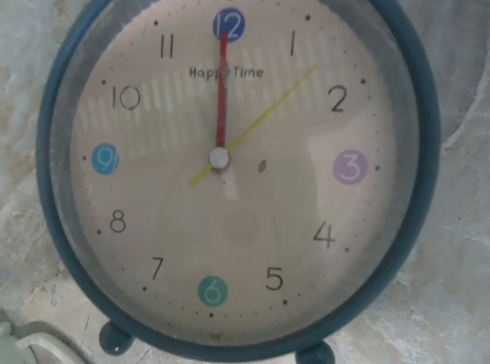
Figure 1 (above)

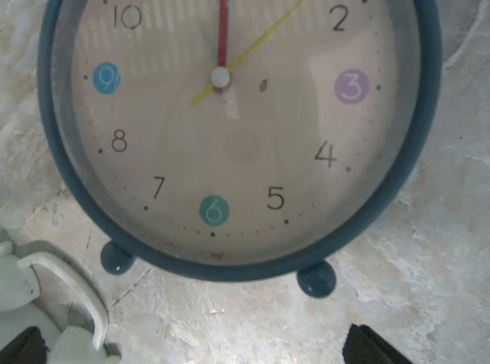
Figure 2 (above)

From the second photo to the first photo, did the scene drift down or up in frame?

down

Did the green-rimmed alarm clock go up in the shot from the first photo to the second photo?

yes

